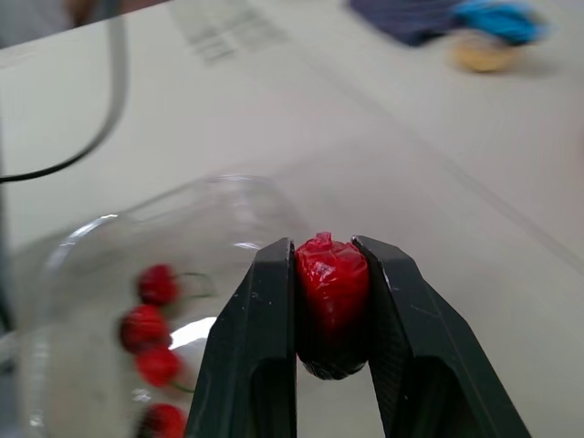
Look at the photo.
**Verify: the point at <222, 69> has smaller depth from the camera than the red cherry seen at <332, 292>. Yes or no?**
No.

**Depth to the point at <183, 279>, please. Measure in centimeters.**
Roughly 27.5 cm.

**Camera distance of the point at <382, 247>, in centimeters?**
Roughly 8.2 cm.

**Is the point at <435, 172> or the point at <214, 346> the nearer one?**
The point at <214, 346>.

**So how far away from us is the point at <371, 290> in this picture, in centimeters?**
Roughly 7.7 cm.

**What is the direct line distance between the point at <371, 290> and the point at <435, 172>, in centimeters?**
Roughly 27.5 cm.

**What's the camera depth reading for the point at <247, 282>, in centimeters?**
Roughly 7.2 cm.

